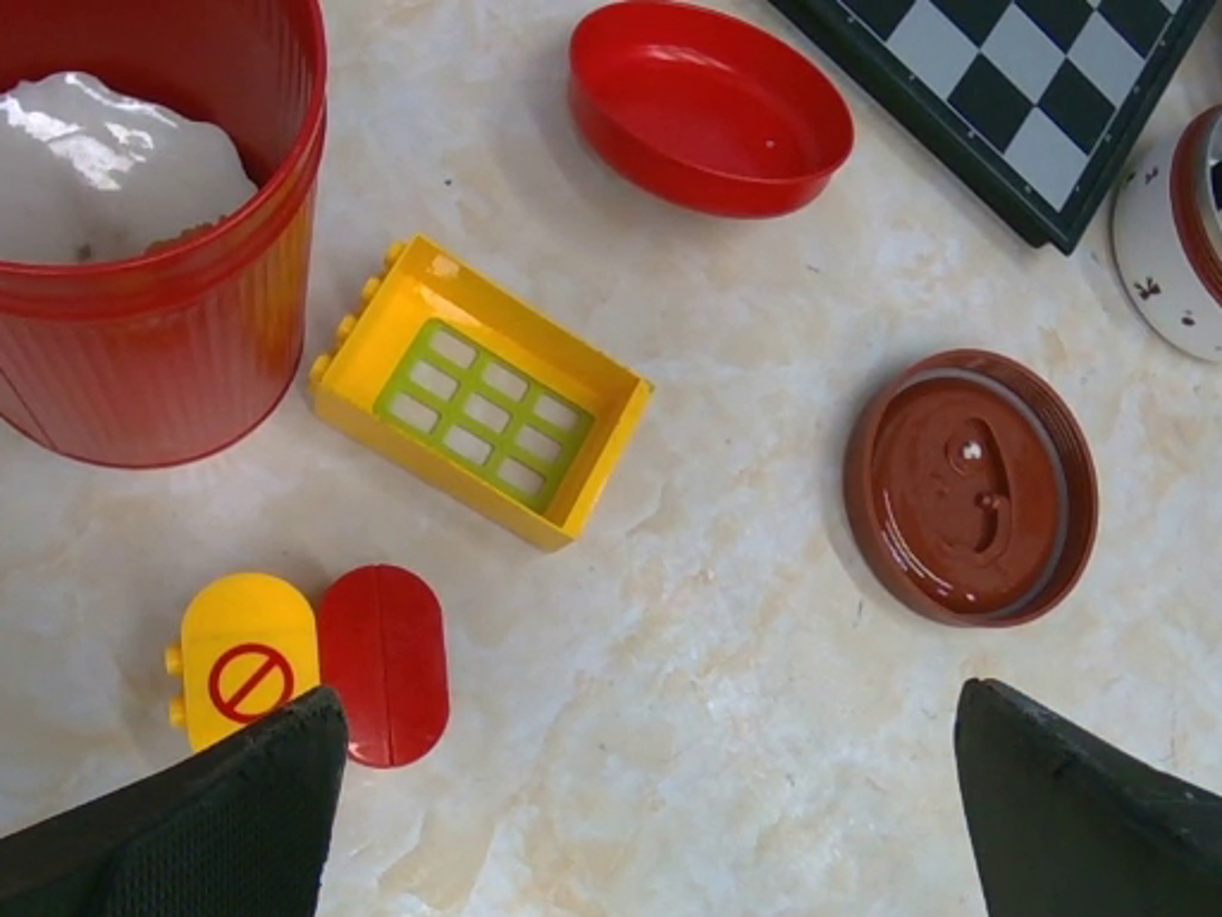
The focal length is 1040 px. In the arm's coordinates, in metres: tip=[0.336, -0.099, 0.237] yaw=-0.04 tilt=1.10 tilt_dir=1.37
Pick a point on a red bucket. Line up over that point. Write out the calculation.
Red bucket: pixel (130, 357)
Spot straight below the gripper: (454, 753)
Error right in the picture ≈ -0.093 m
Error up in the picture ≈ 0.085 m
Picture right, in the arm's axes = (cos(yaw), sin(yaw)) = (cos(-0.04), sin(-0.04)) = (0.999, -0.040)
Picture up, in the arm's axes = (-sin(yaw), cos(yaw)) = (0.040, 0.999)
Move = error right * picture right + error up * picture up = -0.093 * (0.999, -0.040) + 0.085 * (0.040, 0.999) = (-0.090, 0.089) m
Target = tip + move = (0.336, -0.099) + (-0.090, 0.089) = (0.246, -0.010) m
Distance to move = sqrt((-0.090)^2 + 0.089^2) = 0.127 m
Lined up before moving (within 0.02 m)? 0.127 >= 0.02, so no
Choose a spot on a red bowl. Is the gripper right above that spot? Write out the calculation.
Red bowl: pixel (712, 118)
Spot straight below the gripper: (454, 753)
Error right in the picture ≈ 0.089 m
Error up in the picture ≈ 0.253 m
Picture right, in the arm's axes = (cos(yaw), sin(yaw)) = (cos(-0.04), sin(-0.04)) = (0.999, -0.040)
Picture up, in the arm's axes = (-sin(yaw), cos(yaw)) = (0.040, 0.999)
Move = error right * picture right + error up * picture up = 0.089 * (0.999, -0.040) + 0.253 * (0.040, 0.999) = (0.099, 0.249) m
Target = tip + move = (0.336, -0.099) + (0.099, 0.249) = (0.435, 0.150) m
Distance to move = sqrt(0.099^2 + 0.249^2) = 0.268 m
Lined up (within 0.02 m)? 0.268 >= 0.02, so no
